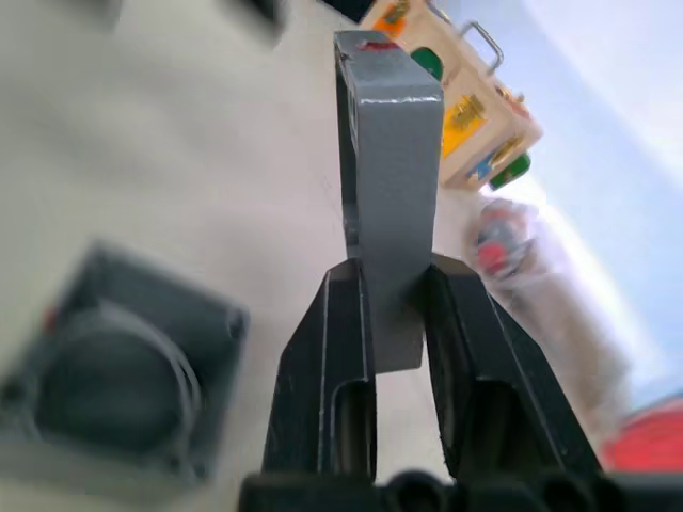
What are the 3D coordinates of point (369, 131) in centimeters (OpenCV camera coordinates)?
(0.5, -2.1, 7.5)

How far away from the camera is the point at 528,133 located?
0.561 m

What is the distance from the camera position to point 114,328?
17.6 cm

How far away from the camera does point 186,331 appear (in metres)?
0.190

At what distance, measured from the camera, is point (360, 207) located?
0.081 meters

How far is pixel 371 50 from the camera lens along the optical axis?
0.097 metres

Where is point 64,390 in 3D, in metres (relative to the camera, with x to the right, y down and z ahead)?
(-0.103, 0.052, 0.154)

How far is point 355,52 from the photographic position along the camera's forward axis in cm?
9.5

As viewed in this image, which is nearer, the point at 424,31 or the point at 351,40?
the point at 351,40

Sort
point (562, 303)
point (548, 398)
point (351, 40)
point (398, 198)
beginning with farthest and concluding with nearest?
point (562, 303), point (351, 40), point (398, 198), point (548, 398)

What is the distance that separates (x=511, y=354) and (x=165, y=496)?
148 millimetres

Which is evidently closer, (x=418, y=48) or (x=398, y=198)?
(x=398, y=198)

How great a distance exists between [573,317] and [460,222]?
16.7 centimetres

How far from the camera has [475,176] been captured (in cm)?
59.2

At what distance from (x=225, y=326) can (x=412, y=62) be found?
0.484 feet

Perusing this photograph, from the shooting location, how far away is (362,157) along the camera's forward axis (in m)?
0.077

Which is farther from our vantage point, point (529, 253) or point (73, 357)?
point (529, 253)

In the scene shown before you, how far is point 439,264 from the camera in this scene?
88mm

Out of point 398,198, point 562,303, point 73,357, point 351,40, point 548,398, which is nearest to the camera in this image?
point 548,398

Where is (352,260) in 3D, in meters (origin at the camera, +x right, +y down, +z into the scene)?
(0.003, 0.002, 0.094)

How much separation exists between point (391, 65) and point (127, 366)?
0.510 feet

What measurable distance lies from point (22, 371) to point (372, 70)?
0.525 feet
